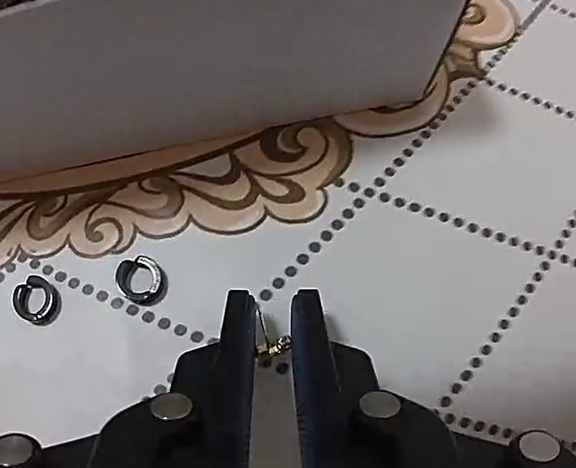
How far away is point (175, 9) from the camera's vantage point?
0.10 meters

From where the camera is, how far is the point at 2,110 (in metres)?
0.11

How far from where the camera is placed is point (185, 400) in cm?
8.3

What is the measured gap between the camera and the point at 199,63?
0.12 m

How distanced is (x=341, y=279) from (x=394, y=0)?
76 millimetres

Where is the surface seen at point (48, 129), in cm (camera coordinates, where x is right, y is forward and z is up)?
(-6.4, 12.6, 2.7)

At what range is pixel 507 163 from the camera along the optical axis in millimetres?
160

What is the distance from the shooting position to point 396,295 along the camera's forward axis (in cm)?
14.4

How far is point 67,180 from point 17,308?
4.3 cm

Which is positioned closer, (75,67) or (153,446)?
(153,446)

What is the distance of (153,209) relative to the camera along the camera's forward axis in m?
0.15

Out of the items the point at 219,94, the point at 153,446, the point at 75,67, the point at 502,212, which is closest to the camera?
the point at 153,446

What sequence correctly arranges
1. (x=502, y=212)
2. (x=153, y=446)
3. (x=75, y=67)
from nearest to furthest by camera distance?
(x=153, y=446), (x=75, y=67), (x=502, y=212)

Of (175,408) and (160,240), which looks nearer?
(175,408)

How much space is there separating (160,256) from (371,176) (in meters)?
0.07

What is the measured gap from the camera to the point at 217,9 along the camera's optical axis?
10.3 centimetres

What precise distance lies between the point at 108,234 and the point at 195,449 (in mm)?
85

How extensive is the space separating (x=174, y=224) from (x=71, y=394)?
5.8cm

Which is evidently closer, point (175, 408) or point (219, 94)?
point (175, 408)

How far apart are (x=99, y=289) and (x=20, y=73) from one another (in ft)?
0.21

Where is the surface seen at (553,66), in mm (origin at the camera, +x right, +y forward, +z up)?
(105, 176, 63)

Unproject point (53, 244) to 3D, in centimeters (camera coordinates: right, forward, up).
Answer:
(-6.9, 14.3, -0.4)

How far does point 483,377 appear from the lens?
0.450ft
